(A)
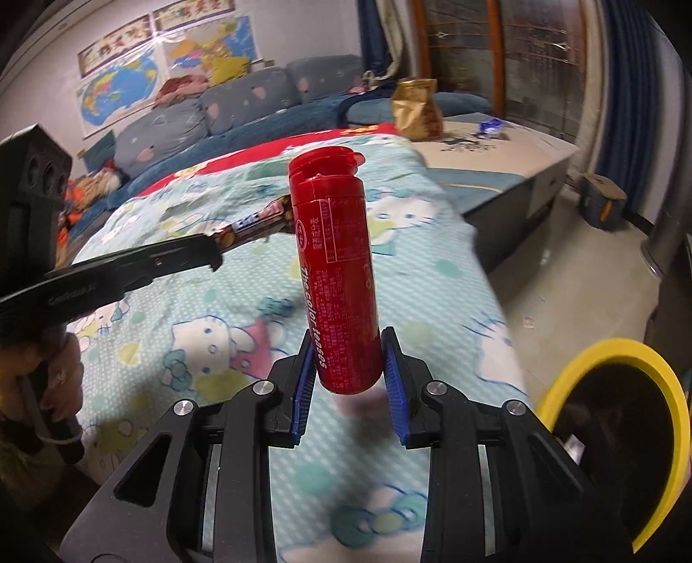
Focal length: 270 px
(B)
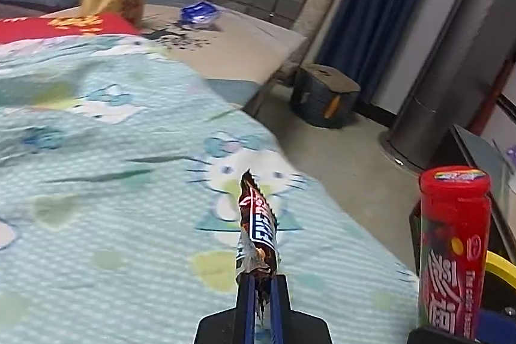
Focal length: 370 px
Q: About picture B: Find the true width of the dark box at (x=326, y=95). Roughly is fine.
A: 33 centimetres
